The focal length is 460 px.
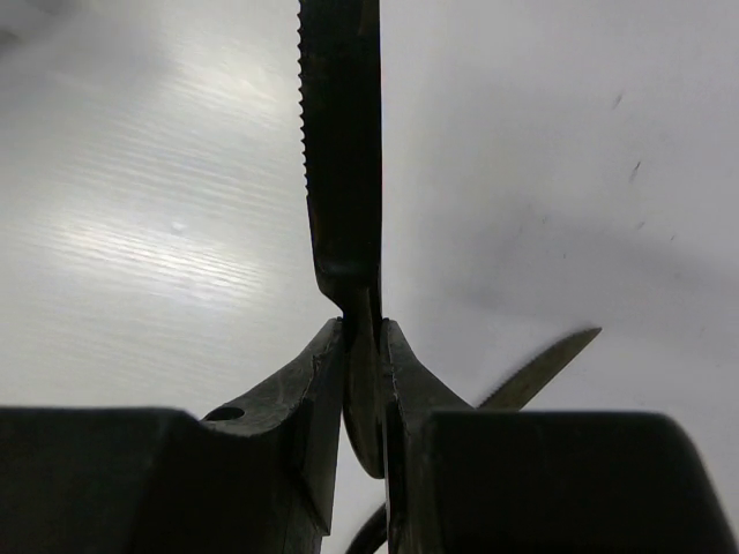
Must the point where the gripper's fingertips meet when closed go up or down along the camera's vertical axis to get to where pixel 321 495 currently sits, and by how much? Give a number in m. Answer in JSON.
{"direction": "down", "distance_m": 0.026}

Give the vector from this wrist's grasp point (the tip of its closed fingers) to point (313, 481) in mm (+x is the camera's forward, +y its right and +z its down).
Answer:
(-70, -6, 18)

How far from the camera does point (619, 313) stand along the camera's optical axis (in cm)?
25.1

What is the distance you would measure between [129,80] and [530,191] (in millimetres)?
207

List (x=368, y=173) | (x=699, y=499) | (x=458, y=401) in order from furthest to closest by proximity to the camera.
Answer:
(x=368, y=173) → (x=458, y=401) → (x=699, y=499)

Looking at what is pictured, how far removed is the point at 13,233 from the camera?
0.777 ft

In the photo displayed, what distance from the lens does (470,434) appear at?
3.3 cm

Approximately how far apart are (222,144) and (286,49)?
0.184 feet

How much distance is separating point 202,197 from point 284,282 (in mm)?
60

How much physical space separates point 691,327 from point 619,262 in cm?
5.9

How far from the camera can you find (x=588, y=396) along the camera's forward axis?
26.3 cm

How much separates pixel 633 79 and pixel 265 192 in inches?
7.55

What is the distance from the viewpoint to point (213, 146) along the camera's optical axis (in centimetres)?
22.7

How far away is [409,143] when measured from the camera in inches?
8.97

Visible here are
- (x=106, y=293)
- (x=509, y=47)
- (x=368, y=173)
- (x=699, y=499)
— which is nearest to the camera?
(x=699, y=499)

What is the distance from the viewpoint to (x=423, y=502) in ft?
0.13

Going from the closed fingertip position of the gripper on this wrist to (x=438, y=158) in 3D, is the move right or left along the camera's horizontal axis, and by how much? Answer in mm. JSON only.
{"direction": "right", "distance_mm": 35}

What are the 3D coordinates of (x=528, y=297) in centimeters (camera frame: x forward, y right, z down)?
(24.8, 8.2, 1.2)

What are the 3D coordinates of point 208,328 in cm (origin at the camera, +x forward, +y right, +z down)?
(25.0, -9.4, 3.0)

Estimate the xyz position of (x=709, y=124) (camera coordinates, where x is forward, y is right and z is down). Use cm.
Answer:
(22.7, 16.7, -7.6)

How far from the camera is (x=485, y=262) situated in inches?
9.58

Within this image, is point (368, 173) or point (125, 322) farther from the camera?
point (125, 322)

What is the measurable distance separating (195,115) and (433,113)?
11.8 cm

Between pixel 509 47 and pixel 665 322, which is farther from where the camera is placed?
pixel 665 322

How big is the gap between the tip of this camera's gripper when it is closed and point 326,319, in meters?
0.10

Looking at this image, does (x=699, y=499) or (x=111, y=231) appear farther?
(x=111, y=231)

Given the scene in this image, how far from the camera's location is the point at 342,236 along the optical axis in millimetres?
123
